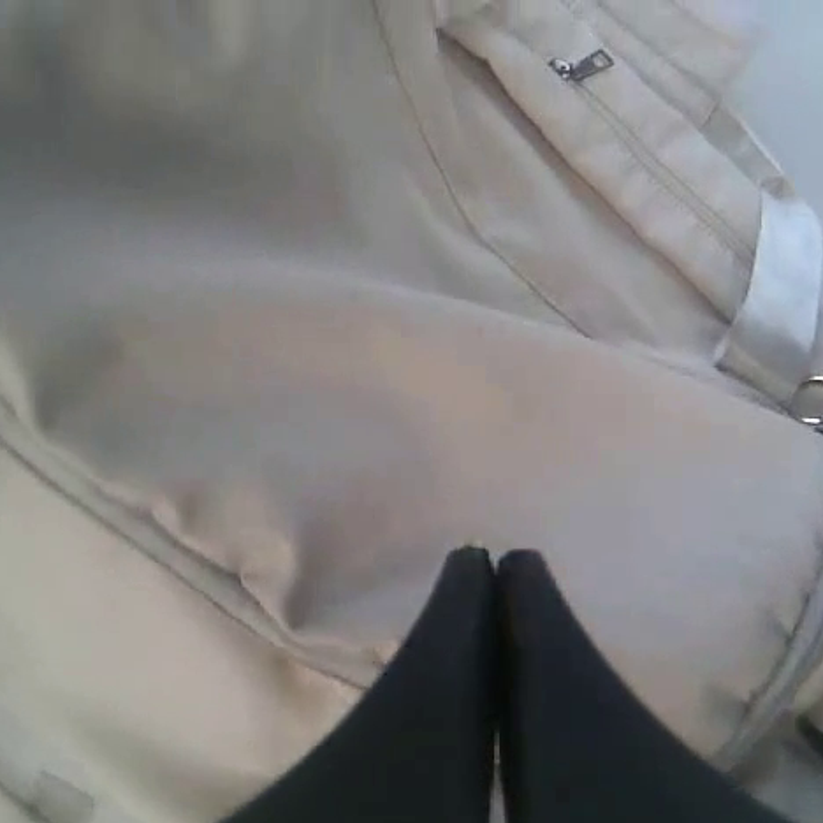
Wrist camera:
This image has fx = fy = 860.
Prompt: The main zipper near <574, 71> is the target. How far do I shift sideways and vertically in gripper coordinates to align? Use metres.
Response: right: 0.042 metres and up: 0.066 metres

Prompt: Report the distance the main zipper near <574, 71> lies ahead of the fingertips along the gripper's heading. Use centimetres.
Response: 34.0 centimetres

